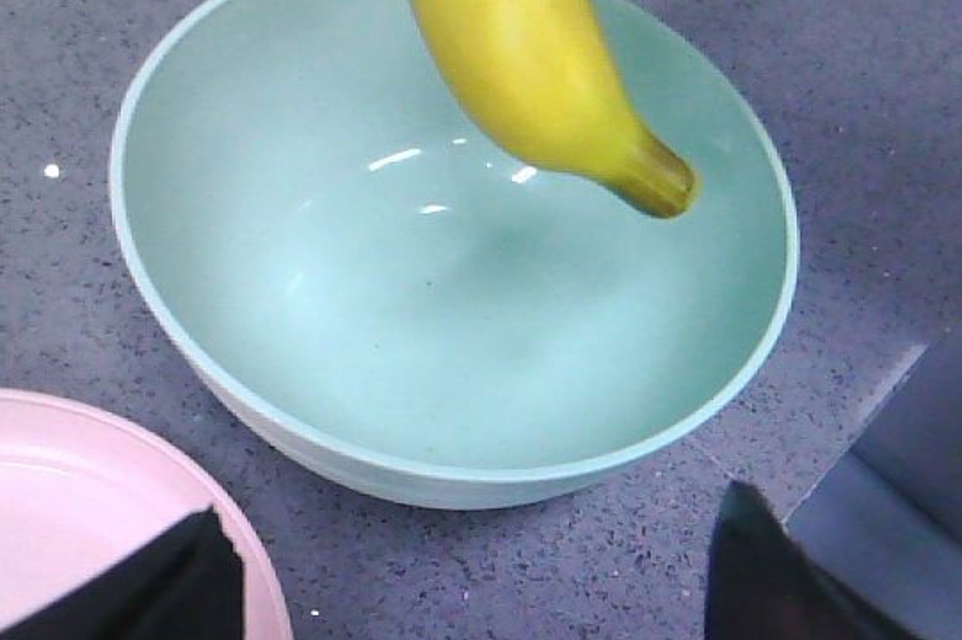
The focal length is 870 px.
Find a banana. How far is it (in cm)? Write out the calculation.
Position in the image: (527, 64)
Endpoints: (491, 138), (613, 65)
Size in the image = sqrt((613 - 491)^2 + (138 - 65)^2) = 142 px
Actual size ≈ 3.2 cm
Distance from the camera = focal length * actual size / size in the image = 870 * 3.2 / 142 = 19.6 cm
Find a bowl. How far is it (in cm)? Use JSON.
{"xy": [445, 322], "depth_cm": 32.5}
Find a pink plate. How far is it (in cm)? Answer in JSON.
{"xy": [48, 486], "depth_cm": 27.1}
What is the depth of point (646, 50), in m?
0.300
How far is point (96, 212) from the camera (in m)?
0.336
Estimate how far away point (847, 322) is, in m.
0.376
